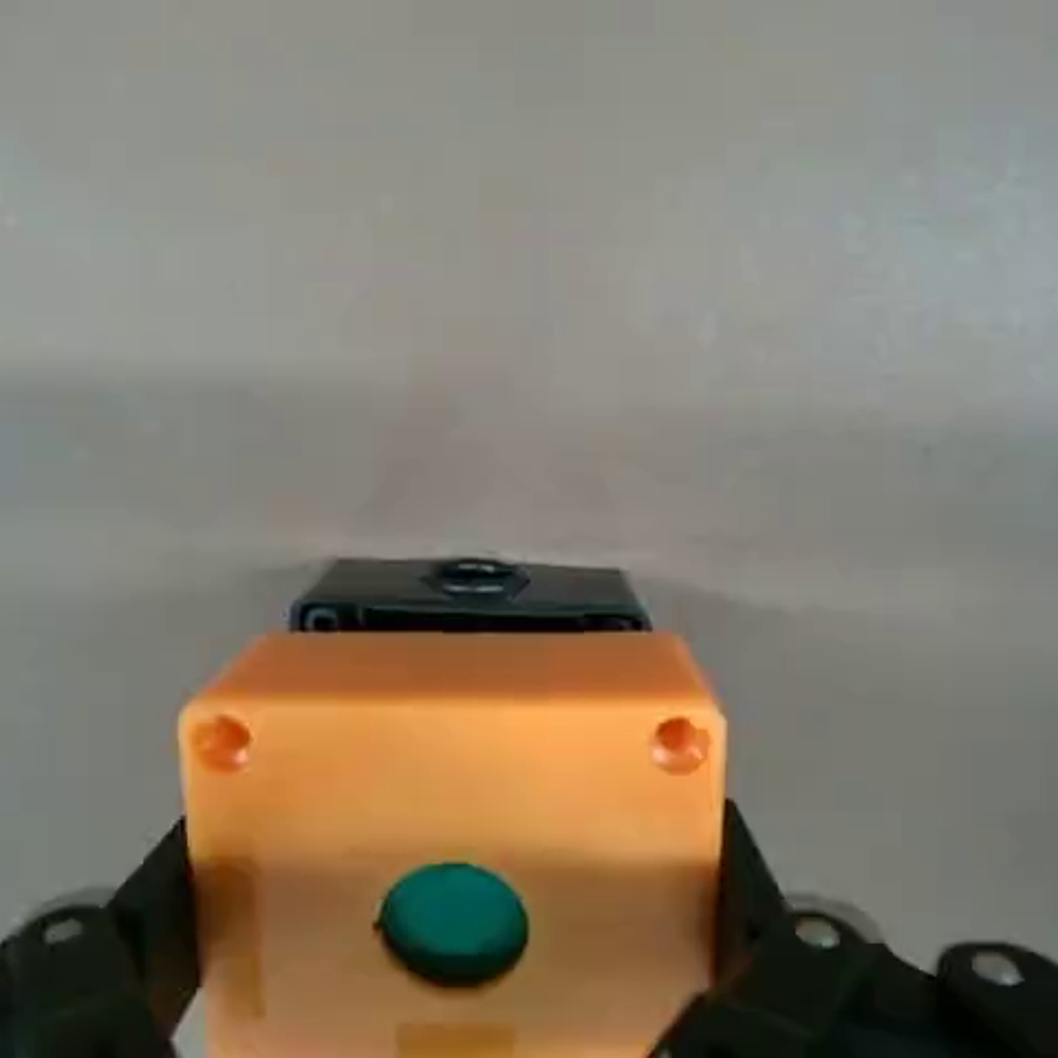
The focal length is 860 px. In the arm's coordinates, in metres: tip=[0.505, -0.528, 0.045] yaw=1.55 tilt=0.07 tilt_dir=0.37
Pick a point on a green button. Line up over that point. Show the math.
Green button: pixel (457, 922)
Spot straight below the gripper: (472, 818)
Offset right in the picture ≈ 0.000 m
Offset up in the picture ≈ 0.004 m
Picture right, in the arm's axes = (cos(yaw), sin(yaw)) = (cos(1.55), sin(1.55)) = (0.021, 1.000)
Picture up, in the arm's axes = (-sin(yaw), cos(yaw)) = (-1.000, 0.021)
Move = offset right × picture right + offset up × picture up = 0.000 × (0.021, 1.000) + 0.004 × (-1.000, 0.021) = (-0.004, 0.000) m
New position = tip + move = (0.505, -0.528) + (-0.004, 0.000) = (0.501, -0.528) m
Length of the move = √((-0.004)² + 0.000²) = 0.004 m
Lined up to begin with (within 0.02 m)? 0.004 < 0.02, so yes
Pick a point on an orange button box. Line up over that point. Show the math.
Orange button box: pixel (448, 772)
Spot straight below the gripper: (472, 818)
Offset right in the picture ≈ -0.001 m
Offset up in the picture ≈ 0.026 m
Picture right, in the arm's axes = (cos(yaw), sin(yaw)) = (cos(1.55), sin(1.55)) = (0.021, 1.000)
Picture up, in the arm's axes = (-sin(yaw), cos(yaw)) = (-1.000, 0.021)
Move = offset right × picture right + offset up × picture up = -0.001 × (0.021, 1.000) + 0.026 × (-1.000, 0.021) = (-0.026, 0.000) m
New position = tip + move = (0.505, -0.528) + (-0.026, 0.000) = (0.479, -0.528) m
Length of the move = √((-0.026)² + 0.000²) = 0.026 m
Lined up to begin with (within 0.02 m)? 0.026 ≥ 0.02, so no
